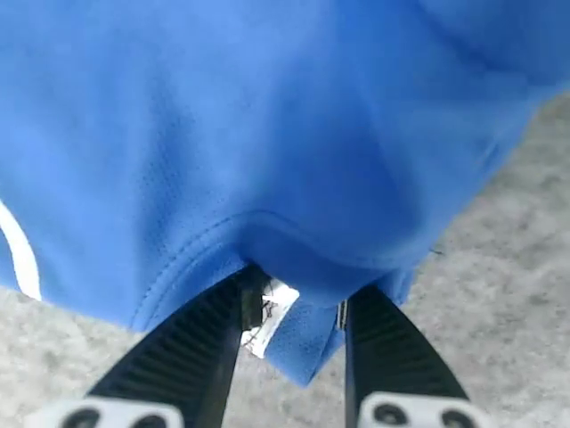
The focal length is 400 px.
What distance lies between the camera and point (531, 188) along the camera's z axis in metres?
0.098

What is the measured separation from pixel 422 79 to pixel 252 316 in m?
0.079

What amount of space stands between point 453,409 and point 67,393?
6.77 inches

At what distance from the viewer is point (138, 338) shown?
0.149 meters

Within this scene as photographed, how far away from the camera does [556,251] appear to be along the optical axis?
0.109m

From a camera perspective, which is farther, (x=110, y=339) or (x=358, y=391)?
(x=110, y=339)

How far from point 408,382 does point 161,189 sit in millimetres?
75

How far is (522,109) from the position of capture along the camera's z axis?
0.083m

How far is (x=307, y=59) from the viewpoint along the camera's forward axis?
0.082m

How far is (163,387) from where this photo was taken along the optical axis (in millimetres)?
82

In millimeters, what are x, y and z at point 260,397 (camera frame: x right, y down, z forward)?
(-14, 75, 166)

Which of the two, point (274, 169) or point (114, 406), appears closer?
point (114, 406)

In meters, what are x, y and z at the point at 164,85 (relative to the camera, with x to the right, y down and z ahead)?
(-0.029, -0.029, 0.090)

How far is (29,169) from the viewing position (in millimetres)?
105

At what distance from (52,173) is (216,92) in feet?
0.168

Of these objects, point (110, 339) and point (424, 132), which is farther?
point (110, 339)

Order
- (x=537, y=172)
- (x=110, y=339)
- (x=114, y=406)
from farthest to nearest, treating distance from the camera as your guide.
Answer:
(x=110, y=339), (x=537, y=172), (x=114, y=406)

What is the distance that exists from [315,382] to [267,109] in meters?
0.112

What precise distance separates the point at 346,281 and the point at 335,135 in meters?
0.044

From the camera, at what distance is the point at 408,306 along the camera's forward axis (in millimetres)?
127

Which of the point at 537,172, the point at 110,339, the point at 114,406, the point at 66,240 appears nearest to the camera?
the point at 114,406

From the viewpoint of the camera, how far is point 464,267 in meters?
0.115

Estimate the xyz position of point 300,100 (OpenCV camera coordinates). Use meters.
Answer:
(0.001, -0.025, 0.087)
